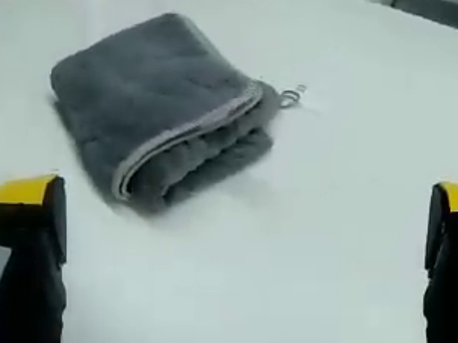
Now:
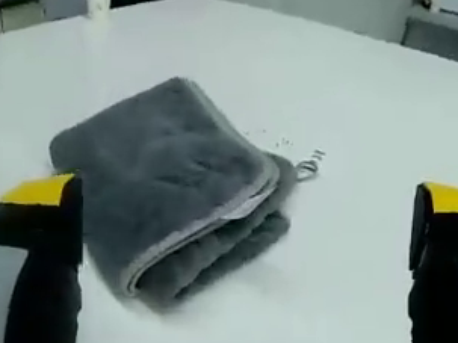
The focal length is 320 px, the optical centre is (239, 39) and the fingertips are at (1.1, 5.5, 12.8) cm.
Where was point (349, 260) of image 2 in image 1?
[331, 179]
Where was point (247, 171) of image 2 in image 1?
[233, 89]
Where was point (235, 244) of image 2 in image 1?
[221, 149]
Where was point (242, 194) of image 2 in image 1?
[228, 105]
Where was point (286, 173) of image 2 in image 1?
[270, 96]
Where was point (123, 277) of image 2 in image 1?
[115, 177]
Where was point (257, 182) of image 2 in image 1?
[242, 96]
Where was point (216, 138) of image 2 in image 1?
[206, 61]
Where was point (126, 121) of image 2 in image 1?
[123, 48]
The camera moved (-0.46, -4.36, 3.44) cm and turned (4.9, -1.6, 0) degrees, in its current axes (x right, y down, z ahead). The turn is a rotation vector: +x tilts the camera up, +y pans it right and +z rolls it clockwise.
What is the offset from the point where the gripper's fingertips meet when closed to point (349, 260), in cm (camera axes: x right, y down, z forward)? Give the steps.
Match in image 1: (331, 179)
Lens distortion: too large to triangulate
Estimated depth ≈ 21.6 cm
Right of the camera ≈ 9.6 cm
Down from the camera ≈ 19.2 cm
Offset = (right, down, depth) − fingertips = (9.6, 19.2, 21.6) − (1.1, 5.5, 12.8) = (8.5, 13.7, 8.8) cm
Between the fingers? no
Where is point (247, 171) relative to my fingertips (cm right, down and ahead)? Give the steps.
Match in image 1: (233, 89)
Lens distortion: too large to triangulate
Estimated depth ≈ 25.9 cm
Right of the camera ≈ 0.7 cm
Down from the camera ≈ 11.4 cm
Offset = (right, down, depth) − fingertips = (0.7, 11.4, 25.9) − (1.1, 5.5, 12.8) = (-0.4, 5.9, 13.1) cm
Between the fingers? no
